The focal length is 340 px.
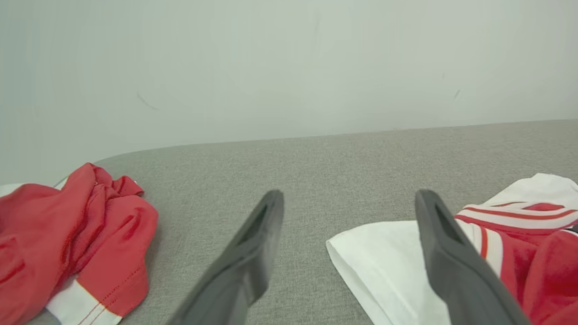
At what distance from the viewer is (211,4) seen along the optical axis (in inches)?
21.50

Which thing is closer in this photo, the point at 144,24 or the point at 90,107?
the point at 144,24

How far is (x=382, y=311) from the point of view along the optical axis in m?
0.203

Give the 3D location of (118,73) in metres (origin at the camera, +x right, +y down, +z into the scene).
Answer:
(-0.282, -0.148, 0.603)

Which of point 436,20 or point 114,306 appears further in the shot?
point 436,20

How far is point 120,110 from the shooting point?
24.85 inches

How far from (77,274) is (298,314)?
6.64 inches

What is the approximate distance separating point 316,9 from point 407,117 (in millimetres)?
254

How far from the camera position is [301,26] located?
55.3 cm

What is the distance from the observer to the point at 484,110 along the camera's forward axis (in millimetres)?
603

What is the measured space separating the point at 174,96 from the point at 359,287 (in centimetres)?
50.4

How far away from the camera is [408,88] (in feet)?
1.940

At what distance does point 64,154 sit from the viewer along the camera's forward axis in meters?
0.675

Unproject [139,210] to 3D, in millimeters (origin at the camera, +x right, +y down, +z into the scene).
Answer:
(-118, 38, 285)

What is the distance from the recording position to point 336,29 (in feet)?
1.809

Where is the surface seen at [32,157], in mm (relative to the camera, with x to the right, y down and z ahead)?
(-471, -10, 680)

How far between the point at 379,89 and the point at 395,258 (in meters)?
0.439

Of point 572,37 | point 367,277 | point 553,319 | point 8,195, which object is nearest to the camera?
point 553,319

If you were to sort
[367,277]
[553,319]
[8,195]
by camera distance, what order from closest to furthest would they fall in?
[553,319], [367,277], [8,195]

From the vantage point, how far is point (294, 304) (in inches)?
8.74

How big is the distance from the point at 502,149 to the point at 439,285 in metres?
0.363

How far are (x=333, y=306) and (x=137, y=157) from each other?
14.29 inches

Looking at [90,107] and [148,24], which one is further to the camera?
[90,107]
